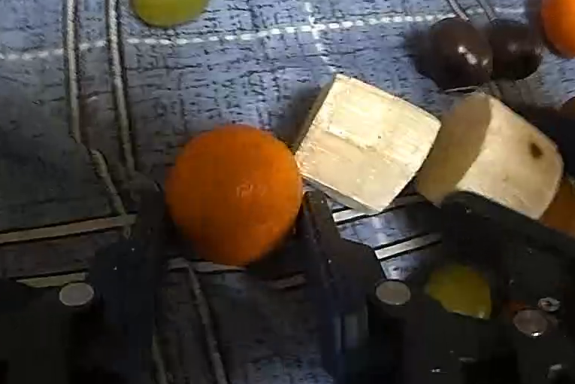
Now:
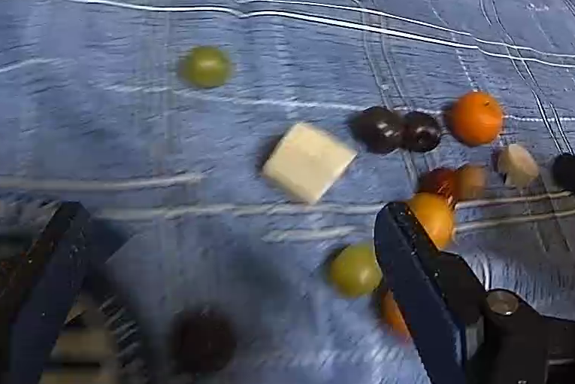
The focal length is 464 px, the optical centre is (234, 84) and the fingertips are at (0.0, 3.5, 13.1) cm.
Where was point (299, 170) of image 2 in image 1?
[358, 178]
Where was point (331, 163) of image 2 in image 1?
[402, 147]
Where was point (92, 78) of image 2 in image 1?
out of view
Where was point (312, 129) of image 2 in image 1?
[360, 84]
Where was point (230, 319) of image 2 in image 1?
out of view
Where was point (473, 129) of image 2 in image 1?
out of view
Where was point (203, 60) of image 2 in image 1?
out of view
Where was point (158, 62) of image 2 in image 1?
out of view
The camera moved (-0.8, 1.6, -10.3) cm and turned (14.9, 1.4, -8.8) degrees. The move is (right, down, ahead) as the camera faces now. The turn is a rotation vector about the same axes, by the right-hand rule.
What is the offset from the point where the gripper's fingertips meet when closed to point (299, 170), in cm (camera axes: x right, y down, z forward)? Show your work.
Match in image 1: (358, 178)
Lens distortion: small
Corrected for the turn = (358, 178) rotated by (-14.9, -1.4, 8.8) degrees = (330, 332)
Disparity in y = 332 − 170 = 162 px
Pixels from centre = 332 − 84 = 248 px
Depth = (focal length × move down − pixels from centre × move ahead) ÷ disparity = (464 × 1.6 − 248 × (-10.3)) ÷ 162 = (742.4 − (-2554.4)) ÷ 162 = 3296.8 ÷ 162 = 20.4 cm
Right of the camera = (x − centre x) × depth ÷ focal length = (299 − 234) × 20.4 ÷ 464 = 2.9 cm
Down from the camera = (y − centre y) × depth ÷ focal length = (170 − 84) × 20.4 ÷ 464 = 3.8 cm
Offset = (right, down, depth) − fingertips = (2.9, 3.8, 20.4) − (0.0, 3.5, 13.1) = (2.9, 0.3, 7.3) cm
If I closed now, would that point be between the fingertips? no
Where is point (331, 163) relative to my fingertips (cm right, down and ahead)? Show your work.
Match in image 1: (402, 147)
Lens distortion: small
Corrected for the turn = (402, 147) rotated by (-14.9, -1.4, 8.8) degrees = (380, 303)
Disparity in y = 303 − 163 = 140 px
Pixels from centre = 303 − 84 = 219 px
Depth = (focal length × move down − pixels from centre × move ahead) ÷ disparity = (464 × 1.6 − 219 × (-10.3)) ÷ 140 = (742.4 − (-2255.7)) ÷ 140 = 2998.1 ÷ 140 = 21.4 cm
Right of the camera = (x − centre x) × depth ÷ focal length = (331 − 234) × 21.4 ÷ 464 = 4.5 cm
Down from the camera = (y − centre y) × depth ÷ focal length = (163 − 84) × 21.4 ÷ 464 = 3.6 cm
Offset = (right, down, depth) − fingertips = (4.5, 3.6, 21.4) − (0.0, 3.5, 13.1) = (4.5, 0.1, 8.3) cm
If I closed now, would that point be between the fingertips? no
